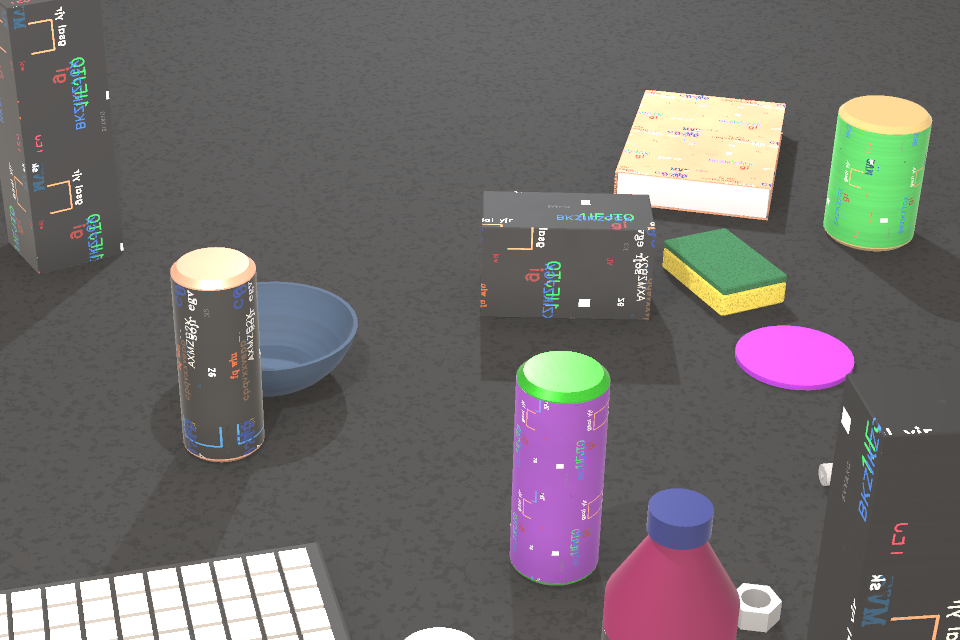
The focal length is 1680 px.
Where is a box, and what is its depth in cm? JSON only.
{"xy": [566, 255], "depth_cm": 124.3}
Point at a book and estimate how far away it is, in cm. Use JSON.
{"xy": [703, 154], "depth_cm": 146.9}
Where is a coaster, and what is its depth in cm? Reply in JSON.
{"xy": [794, 357], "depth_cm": 121.9}
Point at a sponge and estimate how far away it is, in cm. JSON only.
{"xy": [724, 271], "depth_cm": 128.9}
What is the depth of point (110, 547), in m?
1.014
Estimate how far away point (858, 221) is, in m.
1.366
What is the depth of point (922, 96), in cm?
167.8
